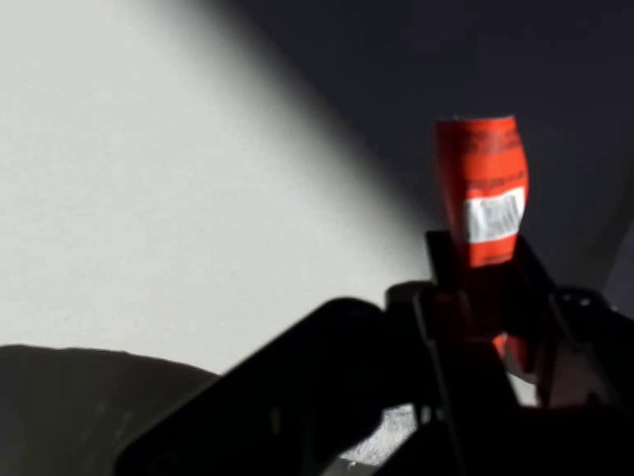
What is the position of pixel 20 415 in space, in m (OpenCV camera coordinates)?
(-0.144, 0.087, 0.309)

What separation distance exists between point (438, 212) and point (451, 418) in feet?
0.875

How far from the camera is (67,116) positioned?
0.311m

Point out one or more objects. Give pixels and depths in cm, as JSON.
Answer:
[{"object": "white barcode panel", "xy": [496, 214], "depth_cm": 13.9}]

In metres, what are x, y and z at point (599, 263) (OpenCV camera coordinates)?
(0.175, 0.016, 0.360)

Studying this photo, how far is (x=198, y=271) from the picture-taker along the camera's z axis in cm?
32.2

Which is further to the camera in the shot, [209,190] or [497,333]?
[209,190]

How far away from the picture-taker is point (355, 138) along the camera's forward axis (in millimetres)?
335

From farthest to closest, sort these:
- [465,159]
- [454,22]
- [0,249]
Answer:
[454,22]
[0,249]
[465,159]

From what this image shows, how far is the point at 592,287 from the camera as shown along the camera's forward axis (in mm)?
359

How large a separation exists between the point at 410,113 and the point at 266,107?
3.23 inches

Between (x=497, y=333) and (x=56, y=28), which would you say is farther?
(x=56, y=28)

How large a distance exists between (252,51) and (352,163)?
0.268 ft

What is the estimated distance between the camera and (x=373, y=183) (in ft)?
1.105

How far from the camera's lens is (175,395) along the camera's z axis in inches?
12.62

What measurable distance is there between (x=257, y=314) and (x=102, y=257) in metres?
0.084

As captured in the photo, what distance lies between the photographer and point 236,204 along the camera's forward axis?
0.325 m

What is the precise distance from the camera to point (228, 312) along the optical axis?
32.5cm
